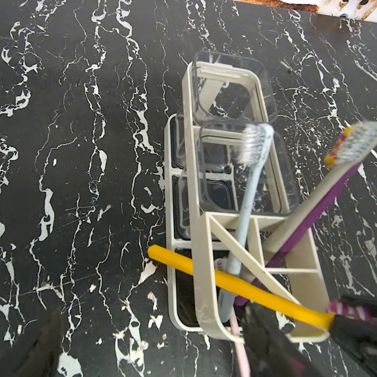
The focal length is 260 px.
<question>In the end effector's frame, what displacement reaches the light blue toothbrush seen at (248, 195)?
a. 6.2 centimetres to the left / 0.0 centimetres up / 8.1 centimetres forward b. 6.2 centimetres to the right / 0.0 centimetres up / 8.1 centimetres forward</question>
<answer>b</answer>
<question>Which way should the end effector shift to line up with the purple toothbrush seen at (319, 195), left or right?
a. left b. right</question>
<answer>b</answer>
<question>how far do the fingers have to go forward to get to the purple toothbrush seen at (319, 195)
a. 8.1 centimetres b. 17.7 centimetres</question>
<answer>a</answer>
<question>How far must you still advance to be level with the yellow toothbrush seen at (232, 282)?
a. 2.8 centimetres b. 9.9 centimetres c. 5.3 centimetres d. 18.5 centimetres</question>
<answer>c</answer>
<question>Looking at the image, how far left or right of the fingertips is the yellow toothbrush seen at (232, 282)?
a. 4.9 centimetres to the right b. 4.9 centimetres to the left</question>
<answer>a</answer>
